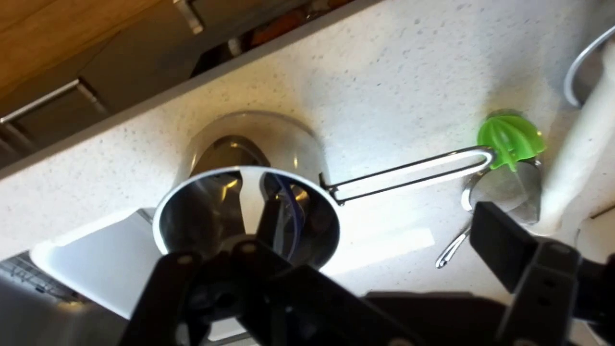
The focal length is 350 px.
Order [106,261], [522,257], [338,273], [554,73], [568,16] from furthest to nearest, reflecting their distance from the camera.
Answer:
[106,261] → [338,273] → [554,73] → [568,16] → [522,257]

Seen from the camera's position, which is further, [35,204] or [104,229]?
[104,229]

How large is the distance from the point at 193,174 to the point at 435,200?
31.3cm

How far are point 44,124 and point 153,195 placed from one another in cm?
32.6

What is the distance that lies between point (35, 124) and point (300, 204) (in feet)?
1.68

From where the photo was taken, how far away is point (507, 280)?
0.438 ft

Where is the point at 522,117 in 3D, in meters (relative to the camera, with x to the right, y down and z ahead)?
(0.230, -0.062, 0.382)

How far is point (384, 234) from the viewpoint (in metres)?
0.50

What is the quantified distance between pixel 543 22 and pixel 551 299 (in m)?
0.32

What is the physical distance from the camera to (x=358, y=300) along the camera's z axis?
0.09m

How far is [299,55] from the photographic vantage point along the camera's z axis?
0.32 meters

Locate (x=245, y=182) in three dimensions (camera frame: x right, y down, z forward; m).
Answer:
(-0.067, 0.009, 0.368)

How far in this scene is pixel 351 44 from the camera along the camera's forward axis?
0.32 metres

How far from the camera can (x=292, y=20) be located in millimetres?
332

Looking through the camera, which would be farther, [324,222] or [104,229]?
[104,229]

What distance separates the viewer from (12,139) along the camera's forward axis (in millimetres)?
592

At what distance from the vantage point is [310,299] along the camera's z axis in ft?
0.28

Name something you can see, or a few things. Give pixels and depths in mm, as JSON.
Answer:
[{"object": "small strainer", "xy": [509, 191], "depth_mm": 414}]
